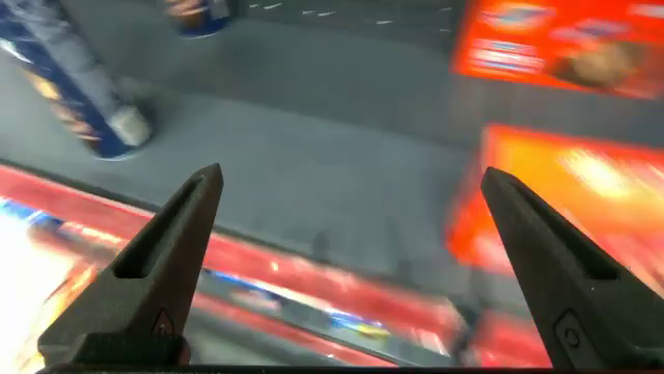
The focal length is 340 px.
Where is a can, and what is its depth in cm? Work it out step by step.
Location: (201, 16)
Edges: (172, 18), (229, 18)
Apparent span = 229 - 172 = 57 px
True span ≈ 6.8 cm
Distance from the camera = focal length · true span / apparent span = 340 · 6.8 / 57 = 40.6 cm
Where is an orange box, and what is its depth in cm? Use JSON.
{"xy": [561, 43], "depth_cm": 33.0}
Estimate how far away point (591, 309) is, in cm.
7.1
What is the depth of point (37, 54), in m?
0.242
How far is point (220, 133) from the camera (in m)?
0.343
